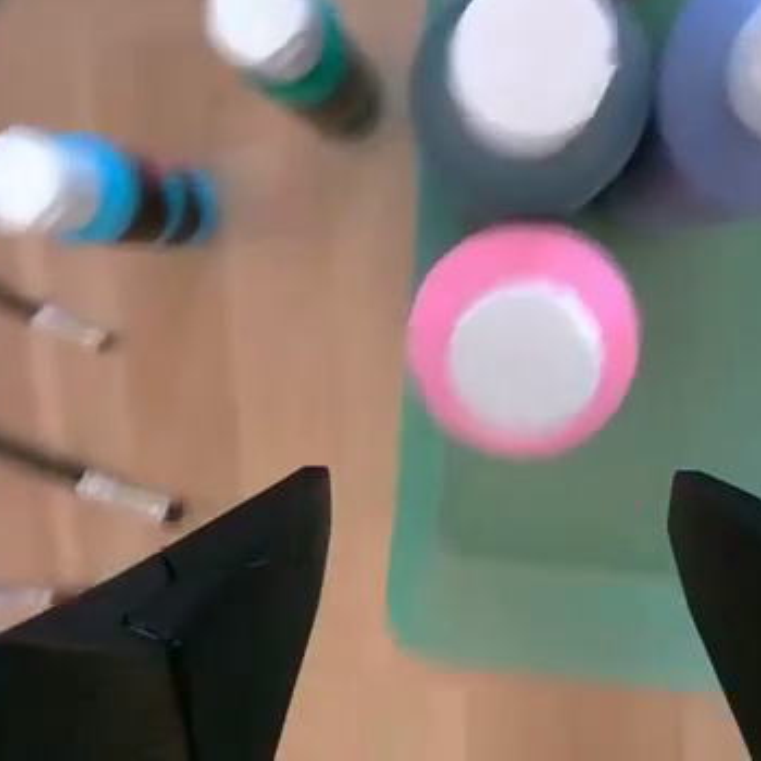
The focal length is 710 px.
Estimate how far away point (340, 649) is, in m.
0.317
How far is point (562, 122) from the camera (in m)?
0.115
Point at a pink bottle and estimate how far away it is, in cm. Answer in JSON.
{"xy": [525, 314], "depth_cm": 12.2}
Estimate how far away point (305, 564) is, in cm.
9.2
